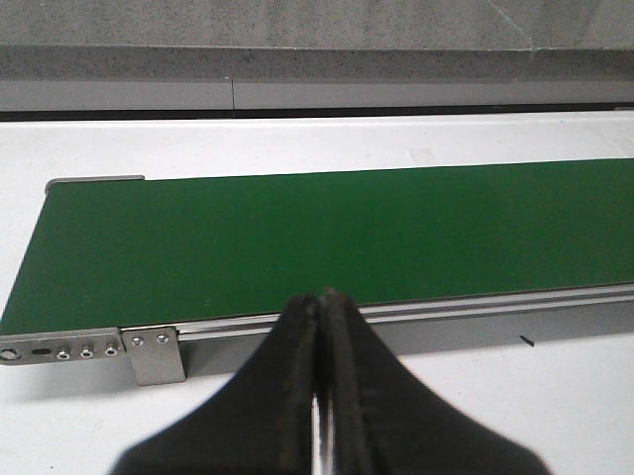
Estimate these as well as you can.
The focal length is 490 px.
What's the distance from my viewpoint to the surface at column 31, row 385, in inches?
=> 14.0 inches
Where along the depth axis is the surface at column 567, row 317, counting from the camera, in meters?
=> 0.440 meters
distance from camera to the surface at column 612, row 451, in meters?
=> 0.354 meters
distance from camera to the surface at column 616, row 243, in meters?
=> 0.414 meters
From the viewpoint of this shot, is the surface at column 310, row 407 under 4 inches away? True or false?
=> true
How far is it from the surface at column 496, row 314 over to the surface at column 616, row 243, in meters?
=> 0.132 meters
